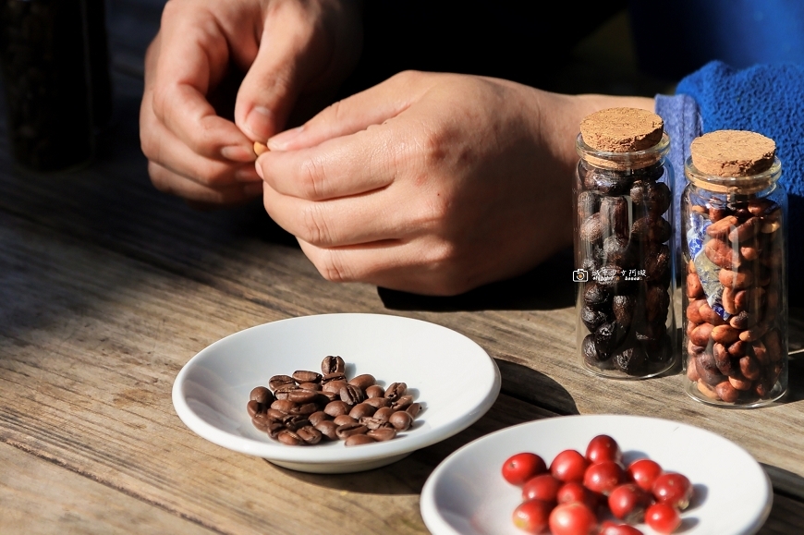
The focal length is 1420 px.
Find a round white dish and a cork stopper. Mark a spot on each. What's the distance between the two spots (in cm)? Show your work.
Round white dish: at (361, 353), depth ≈ 54.5 cm
Cork stopper: at (733, 153), depth ≈ 48.7 cm
Difference across the image ≈ 14.8 cm
Depth difference = 54.5 - 48.7 = 5.8 cm
Distance = √(difference across the image² + depth difference²) = √(14.8² + 5.8²) = 15.9 cm
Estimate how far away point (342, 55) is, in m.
0.71
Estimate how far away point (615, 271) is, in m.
0.52
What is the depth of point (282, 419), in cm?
49.5
